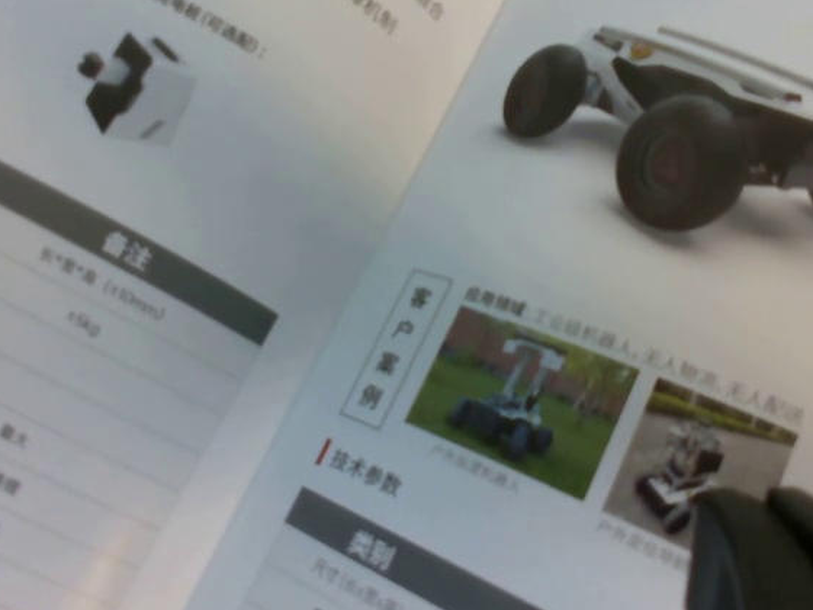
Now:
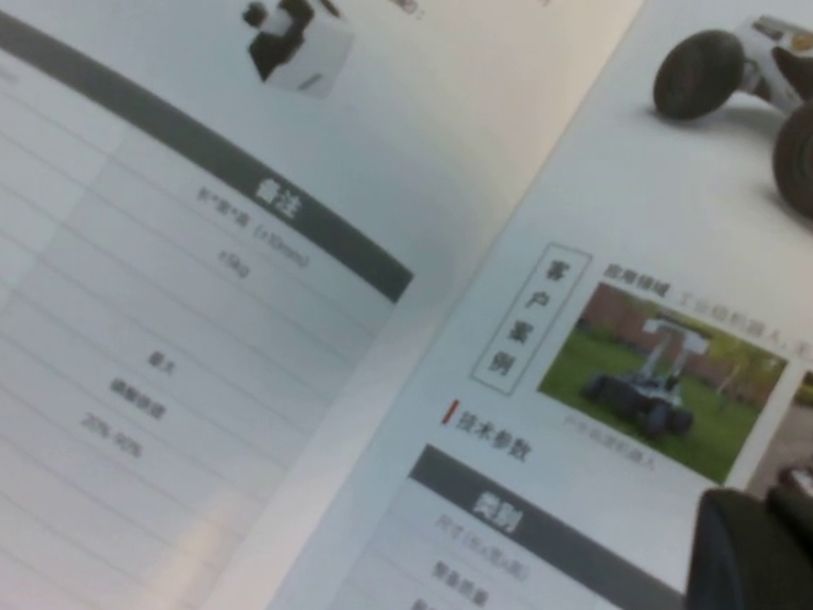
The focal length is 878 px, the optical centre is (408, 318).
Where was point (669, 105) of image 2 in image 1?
[519, 124]
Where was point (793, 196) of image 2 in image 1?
[636, 206]
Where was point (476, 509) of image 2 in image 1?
[351, 549]
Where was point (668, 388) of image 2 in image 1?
[528, 408]
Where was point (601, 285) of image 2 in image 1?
[462, 309]
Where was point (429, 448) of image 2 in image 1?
[303, 490]
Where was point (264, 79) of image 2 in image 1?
[104, 130]
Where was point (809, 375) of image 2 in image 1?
[659, 382]
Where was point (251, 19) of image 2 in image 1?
[87, 71]
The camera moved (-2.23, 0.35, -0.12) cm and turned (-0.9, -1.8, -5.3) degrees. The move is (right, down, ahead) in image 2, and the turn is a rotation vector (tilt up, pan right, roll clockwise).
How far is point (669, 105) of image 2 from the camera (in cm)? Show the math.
In image 1: (519, 124)
Lens distortion: small
With the camera's turn undone = (519, 124) rotated by (0.9, 1.8, 5.3) degrees = (566, 121)
Parallax in x = 566 - 669 = -103 px
Pixels from centre = 566 - 408 = 158 px
Depth = (focal length * move right - pixels from centre * move ahead) / parallax = (878 * (-2.23) - 158 * (-0.12)) / (-103) = (-1957.94 - (-18.96)) / (-103) = -1938.98 / (-103) = 18.8 cm
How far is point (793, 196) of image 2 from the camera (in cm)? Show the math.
In image 1: (636, 206)
Lens distortion: small
With the camera's turn undone = (636, 206) rotated by (0.9, 1.8, 5.3) degrees = (676, 214)
Parallax in x = 676 - 793 = -117 px
Pixels from centre = 676 - 408 = 268 px
Depth = (focal length * move right - pixels from centre * move ahead) / parallax = (878 * (-2.23) - 268 * (-0.12)) / (-117) = (-1957.94 - (-32.16)) / (-117) = -1925.78 / (-117) = 16.5 cm
